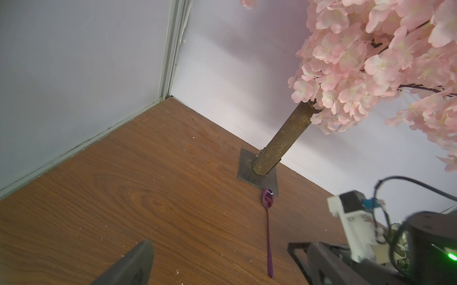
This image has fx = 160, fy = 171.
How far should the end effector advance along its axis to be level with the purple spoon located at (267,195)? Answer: 31.6 cm ahead.
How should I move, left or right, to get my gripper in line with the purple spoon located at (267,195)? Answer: right
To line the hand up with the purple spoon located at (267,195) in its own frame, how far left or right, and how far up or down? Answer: Move the gripper 11.5 cm to the right and 23.1 cm down.
